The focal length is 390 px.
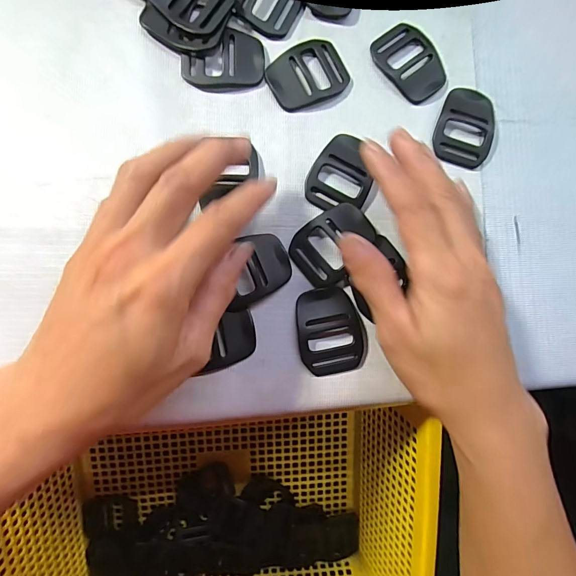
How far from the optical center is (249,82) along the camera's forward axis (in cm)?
22.9

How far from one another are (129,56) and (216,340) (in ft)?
0.559

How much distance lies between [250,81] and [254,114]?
0.019 meters

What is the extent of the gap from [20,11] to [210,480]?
364mm

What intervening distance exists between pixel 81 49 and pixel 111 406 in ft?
0.663

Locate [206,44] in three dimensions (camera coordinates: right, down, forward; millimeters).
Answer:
(-46, -138, 220)

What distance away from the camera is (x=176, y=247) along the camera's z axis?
0.156 metres

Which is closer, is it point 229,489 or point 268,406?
point 268,406

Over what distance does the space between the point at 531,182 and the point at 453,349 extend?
14.0 centimetres

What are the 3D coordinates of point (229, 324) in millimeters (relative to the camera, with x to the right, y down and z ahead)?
(-32, 20, 213)

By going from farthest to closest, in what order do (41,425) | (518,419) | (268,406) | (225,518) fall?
1. (225,518)
2. (268,406)
3. (518,419)
4. (41,425)

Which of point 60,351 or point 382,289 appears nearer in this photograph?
point 60,351

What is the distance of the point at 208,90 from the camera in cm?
22.8

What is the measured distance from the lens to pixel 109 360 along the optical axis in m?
0.146

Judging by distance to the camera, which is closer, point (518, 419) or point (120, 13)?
point (518, 419)

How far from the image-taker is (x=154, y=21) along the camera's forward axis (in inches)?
8.76

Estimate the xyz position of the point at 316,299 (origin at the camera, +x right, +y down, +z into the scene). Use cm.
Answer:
(1.6, 0.7, 22.1)

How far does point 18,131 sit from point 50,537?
0.296 m

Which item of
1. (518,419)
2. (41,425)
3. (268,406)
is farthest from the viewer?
(268,406)

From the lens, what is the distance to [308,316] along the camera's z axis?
0.713ft

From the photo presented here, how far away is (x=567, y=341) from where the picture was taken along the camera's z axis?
237mm

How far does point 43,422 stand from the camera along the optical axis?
0.147 meters

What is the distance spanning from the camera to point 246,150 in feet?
0.623
